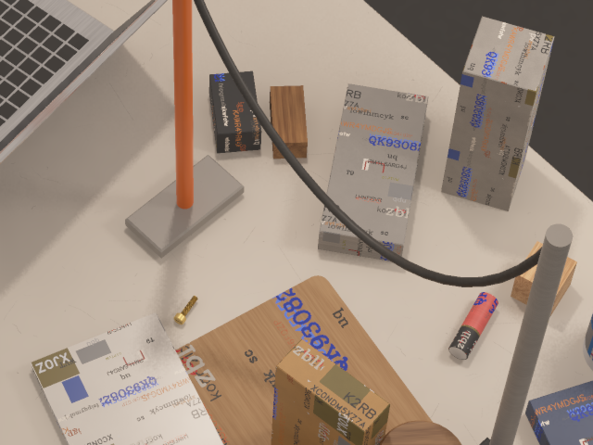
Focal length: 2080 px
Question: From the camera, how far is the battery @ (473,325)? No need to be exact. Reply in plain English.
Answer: Along the camera's viewing axis, the battery @ (473,325) is 2.0 meters out.

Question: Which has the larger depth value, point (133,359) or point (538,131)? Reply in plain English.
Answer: In this photo, of point (133,359) and point (538,131), the more distant one is point (538,131).

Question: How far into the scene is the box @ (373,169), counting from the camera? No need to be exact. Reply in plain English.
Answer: The distance between the lens and the box @ (373,169) is 2.1 meters.

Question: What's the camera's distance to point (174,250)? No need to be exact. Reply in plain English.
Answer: Measured from the camera, point (174,250) is 2.1 meters away.

